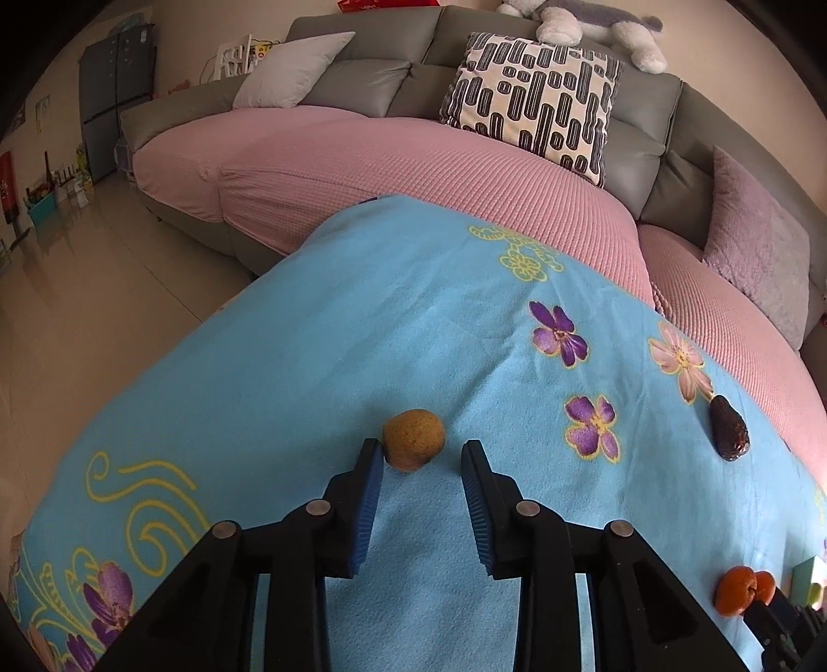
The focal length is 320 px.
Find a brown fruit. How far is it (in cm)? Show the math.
Location: (414, 440)
Edge pixels: (401, 413), (424, 465)
Span in the image = sqrt((424 - 401)^2 + (465 - 413)^2) = 57 px
Real span: about 2.2 cm
Depth = focal length * real span / span in the image = 320 * 2.2 / 57 = 12.4 cm
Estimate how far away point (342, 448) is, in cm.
11.9
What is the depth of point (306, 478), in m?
0.108
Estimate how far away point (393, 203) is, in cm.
25.9
